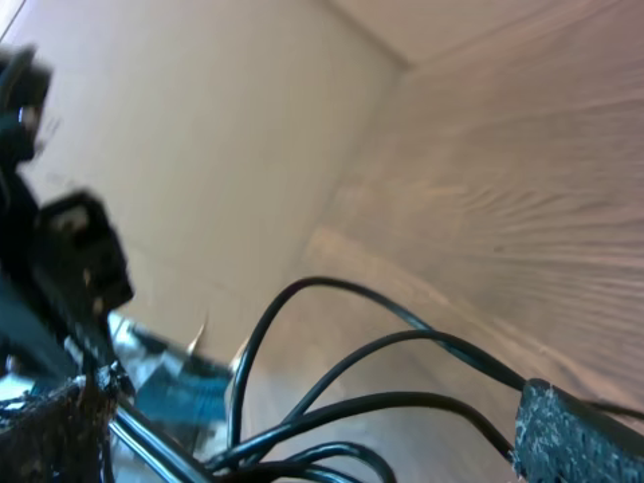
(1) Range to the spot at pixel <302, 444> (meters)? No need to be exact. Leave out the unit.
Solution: 0.56
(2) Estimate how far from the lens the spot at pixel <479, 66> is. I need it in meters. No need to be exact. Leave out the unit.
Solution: 0.63
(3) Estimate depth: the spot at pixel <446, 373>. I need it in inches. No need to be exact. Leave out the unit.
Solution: 16
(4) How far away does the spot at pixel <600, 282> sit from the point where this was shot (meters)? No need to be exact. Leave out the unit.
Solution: 0.31
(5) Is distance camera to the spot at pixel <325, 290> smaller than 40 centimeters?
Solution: no
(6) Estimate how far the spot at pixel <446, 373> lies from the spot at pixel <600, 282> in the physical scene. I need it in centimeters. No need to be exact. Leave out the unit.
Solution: 15
